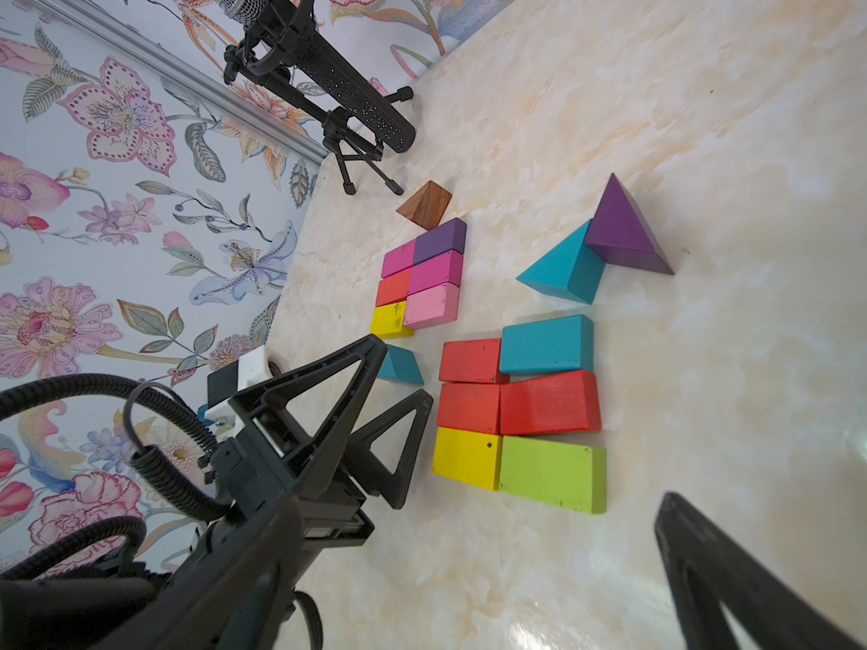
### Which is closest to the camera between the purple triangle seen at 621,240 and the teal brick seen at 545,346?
The purple triangle

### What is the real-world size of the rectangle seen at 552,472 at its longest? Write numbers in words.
Six centimetres

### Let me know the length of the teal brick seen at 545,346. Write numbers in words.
Six centimetres

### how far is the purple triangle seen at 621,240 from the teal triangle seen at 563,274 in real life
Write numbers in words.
Four centimetres

